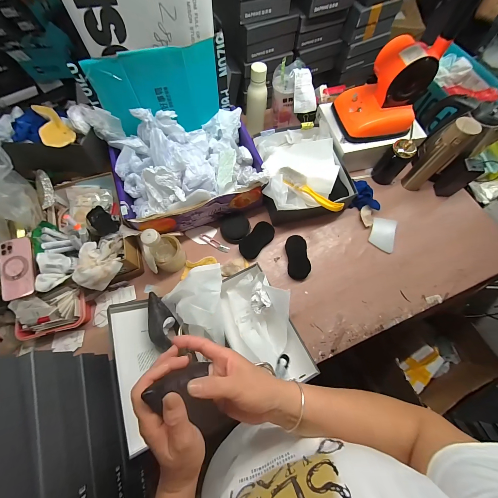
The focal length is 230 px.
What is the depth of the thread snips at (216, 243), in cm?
71.7
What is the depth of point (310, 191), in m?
0.657
